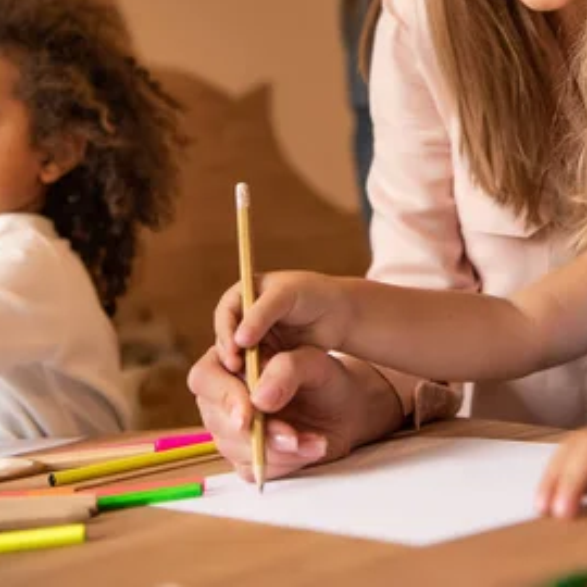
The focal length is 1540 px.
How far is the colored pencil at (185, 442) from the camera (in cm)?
110.1
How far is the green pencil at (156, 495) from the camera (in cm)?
87.9
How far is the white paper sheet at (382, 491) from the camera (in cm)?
85.2
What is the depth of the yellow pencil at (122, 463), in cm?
101.5
